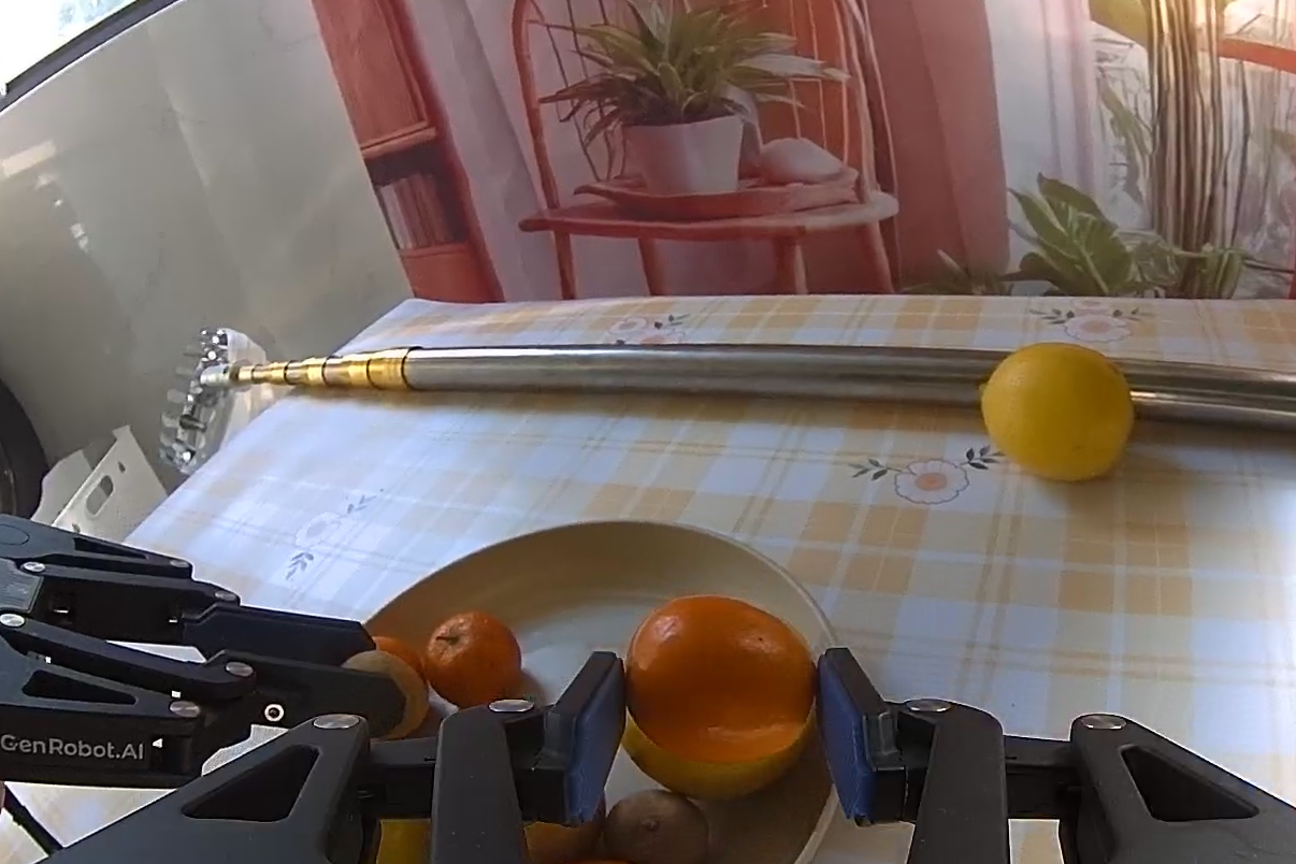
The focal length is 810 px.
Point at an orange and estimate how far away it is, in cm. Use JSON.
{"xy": [718, 679], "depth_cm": 13.5}
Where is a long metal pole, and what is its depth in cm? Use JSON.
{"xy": [1184, 393], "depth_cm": 30.8}
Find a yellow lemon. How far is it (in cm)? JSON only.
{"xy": [689, 776], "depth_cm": 13.8}
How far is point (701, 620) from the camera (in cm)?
14.0
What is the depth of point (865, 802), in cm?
9.8
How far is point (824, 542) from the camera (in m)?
0.317
